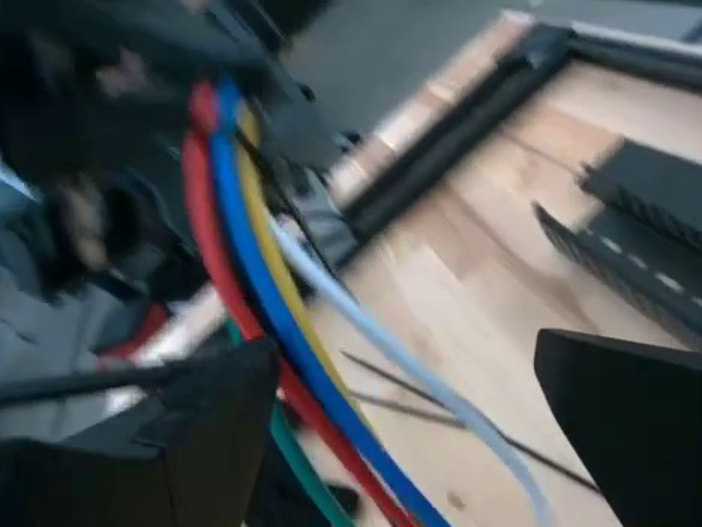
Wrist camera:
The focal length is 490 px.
I want to know how far the spot at <543, 132> is from the camera. A rough figure will do.

45 cm.

Distance of the spot at <624, 428> relative to the spot at <290, 29>? A rough figure will do.

415 cm.

Compute the depth of the spot at <624, 428> in camera coordinates. A rough figure will do.

8 cm.

Which has the lower depth value, the spot at <99, 26> or the spot at <650, 138>?

The spot at <99, 26>.

Let me check the distance from the spot at <99, 26> to the spot at <480, 388>. A rough figure will do.

30 cm.

please estimate depth for the spot at <290, 29>
A rough figure will do.

376 cm.

How far is the spot at <480, 388> from where the picture was taken? A rough figure will do.

34 cm.

